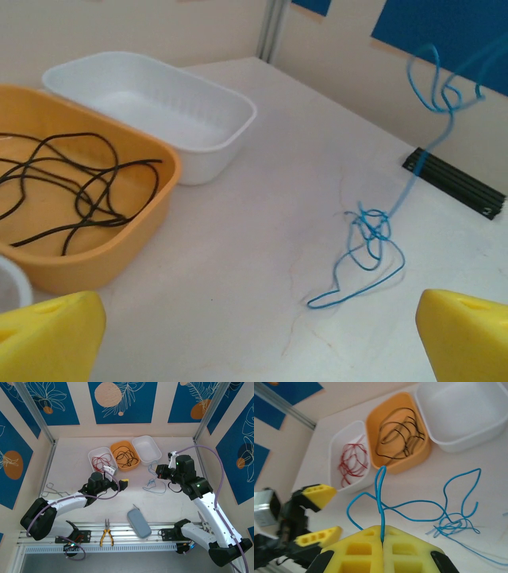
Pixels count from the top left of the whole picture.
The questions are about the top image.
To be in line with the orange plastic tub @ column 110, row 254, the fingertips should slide 11 cm to the left.
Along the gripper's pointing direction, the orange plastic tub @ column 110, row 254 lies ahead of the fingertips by 11 cm.
